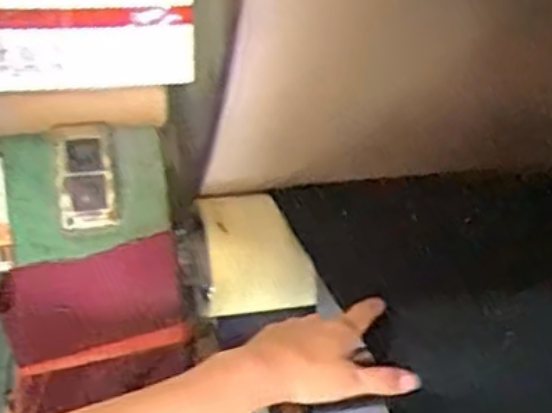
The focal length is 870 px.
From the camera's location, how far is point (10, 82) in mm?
634

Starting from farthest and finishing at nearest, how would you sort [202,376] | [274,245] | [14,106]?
[274,245]
[14,106]
[202,376]

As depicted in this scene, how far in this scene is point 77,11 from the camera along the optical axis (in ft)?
1.986

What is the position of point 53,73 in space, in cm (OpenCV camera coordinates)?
(-15.7, -9.4, 63.0)

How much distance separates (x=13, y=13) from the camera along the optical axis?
1.975 feet

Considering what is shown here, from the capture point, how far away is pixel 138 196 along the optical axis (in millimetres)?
687

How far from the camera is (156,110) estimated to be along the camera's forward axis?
675mm

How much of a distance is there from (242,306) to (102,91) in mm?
345

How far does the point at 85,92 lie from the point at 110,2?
0.070 m

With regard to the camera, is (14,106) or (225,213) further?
(225,213)

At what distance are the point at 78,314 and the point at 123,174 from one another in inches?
4.47

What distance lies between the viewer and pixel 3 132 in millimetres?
658

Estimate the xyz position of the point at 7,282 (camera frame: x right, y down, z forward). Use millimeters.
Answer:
(-200, 57, 657)

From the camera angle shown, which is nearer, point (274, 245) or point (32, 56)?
point (32, 56)

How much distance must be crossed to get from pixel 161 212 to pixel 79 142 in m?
0.085

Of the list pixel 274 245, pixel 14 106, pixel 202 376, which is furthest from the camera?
pixel 274 245

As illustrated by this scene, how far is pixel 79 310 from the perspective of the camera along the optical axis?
671 mm

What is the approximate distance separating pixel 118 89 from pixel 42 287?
15.9 centimetres

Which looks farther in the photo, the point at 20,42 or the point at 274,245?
the point at 274,245

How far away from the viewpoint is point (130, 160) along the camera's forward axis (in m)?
0.687

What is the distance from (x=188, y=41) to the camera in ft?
2.068

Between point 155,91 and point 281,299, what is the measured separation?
323 millimetres

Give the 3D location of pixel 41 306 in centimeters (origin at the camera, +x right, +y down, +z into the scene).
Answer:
(-17.7, 7.6, 66.1)
